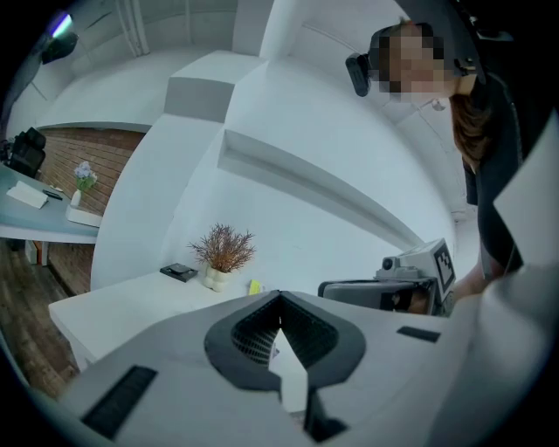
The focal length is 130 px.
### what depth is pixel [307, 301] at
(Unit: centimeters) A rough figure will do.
9

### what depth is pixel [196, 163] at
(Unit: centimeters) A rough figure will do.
48

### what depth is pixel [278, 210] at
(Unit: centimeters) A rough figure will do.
74

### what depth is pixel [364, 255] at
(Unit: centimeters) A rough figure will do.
86

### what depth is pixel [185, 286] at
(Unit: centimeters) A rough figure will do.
38

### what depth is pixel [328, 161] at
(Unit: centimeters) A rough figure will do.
69

